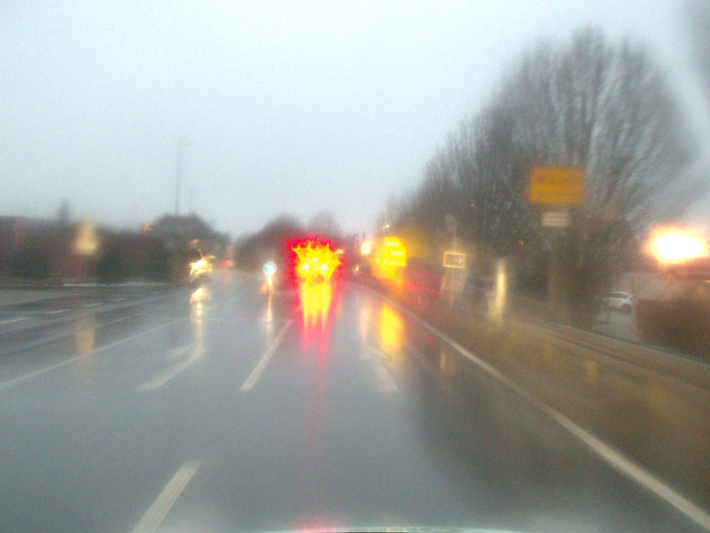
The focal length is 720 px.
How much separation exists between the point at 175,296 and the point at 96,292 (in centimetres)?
804

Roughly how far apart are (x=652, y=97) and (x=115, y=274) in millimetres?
27430

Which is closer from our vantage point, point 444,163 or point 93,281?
point 444,163

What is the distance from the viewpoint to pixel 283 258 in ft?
110

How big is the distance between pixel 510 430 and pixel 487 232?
8647 mm

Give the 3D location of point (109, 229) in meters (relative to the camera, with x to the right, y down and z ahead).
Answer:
(-12.10, -1.71, 35.51)

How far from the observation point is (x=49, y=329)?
34.4 m

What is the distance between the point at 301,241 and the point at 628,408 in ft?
86.7

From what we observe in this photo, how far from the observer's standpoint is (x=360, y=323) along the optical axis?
176 ft

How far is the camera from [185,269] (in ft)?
151

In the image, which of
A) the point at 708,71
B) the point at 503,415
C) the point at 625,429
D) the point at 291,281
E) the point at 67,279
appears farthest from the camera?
the point at 291,281

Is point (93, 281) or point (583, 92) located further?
point (93, 281)

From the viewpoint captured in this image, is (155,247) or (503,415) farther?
(155,247)

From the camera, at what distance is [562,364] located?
11152 mm

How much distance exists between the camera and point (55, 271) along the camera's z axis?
113ft

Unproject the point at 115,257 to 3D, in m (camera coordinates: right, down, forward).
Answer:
(-12.12, -0.45, 36.48)

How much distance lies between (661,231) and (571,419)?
1359 cm

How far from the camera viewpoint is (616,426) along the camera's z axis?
7157 millimetres

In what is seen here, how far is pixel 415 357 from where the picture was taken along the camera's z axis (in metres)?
46.2

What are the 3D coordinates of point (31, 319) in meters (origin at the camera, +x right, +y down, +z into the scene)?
(-14.43, 2.23, 32.26)

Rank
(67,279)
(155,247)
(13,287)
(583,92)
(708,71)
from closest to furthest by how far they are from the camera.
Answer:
(708,71) → (583,92) → (13,287) → (67,279) → (155,247)

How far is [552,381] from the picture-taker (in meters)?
9.78

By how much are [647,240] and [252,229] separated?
724 inches
